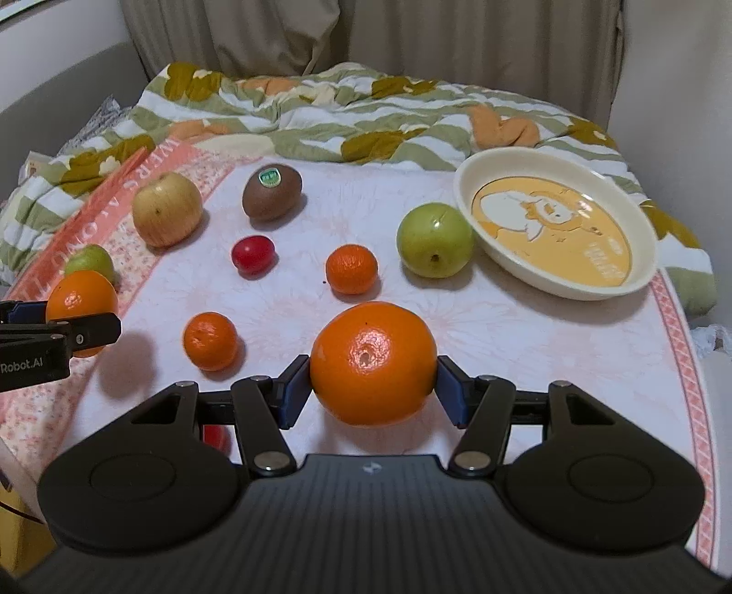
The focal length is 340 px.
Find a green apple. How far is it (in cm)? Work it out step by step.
Location: (433, 236)
Edges: (396, 240), (473, 240)
Span in pixels = 473 − 396 = 77 px
True span ≈ 5.3 cm
Distance from the camera = focal length × true span / span in pixels = 340 × 5.3 / 77 = 23.4 cm
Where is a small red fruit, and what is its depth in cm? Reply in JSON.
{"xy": [252, 254], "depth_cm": 24.6}
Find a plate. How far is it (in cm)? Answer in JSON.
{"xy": [545, 215], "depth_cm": 28.9}
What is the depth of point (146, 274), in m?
0.264
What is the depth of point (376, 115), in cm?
87.1
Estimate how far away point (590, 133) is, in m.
0.831
